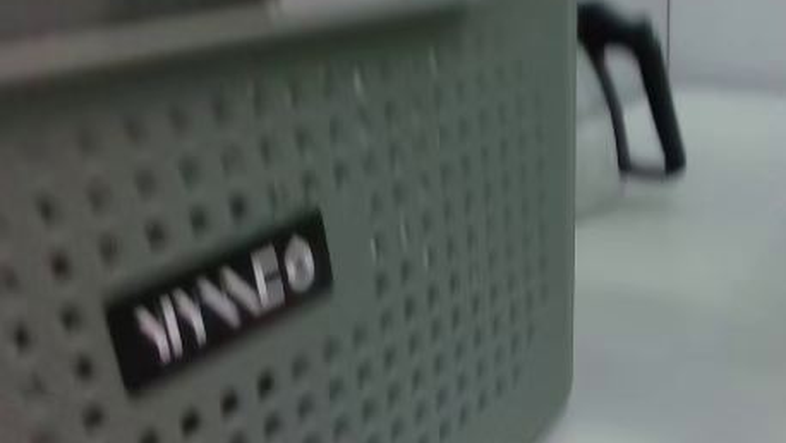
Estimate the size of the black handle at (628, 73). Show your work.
Real size ≈ 10.2 cm
Endpoints: (608, 7), (661, 175)
Size in pixels = √((661 − 608)² + (175 − 7)²) = 176 px
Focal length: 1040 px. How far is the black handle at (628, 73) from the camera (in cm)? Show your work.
Depth = focal length × real size / size in pixels = 1040 × 10.2 / 176 = 60.3 cm
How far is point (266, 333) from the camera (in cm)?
23.9
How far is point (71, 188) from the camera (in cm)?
19.5
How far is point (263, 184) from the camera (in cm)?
23.2
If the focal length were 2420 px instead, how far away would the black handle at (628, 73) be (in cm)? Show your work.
Depth = focal length × real size / size in pixels = 2420 × 10.2 / 176 = 140.2 cm
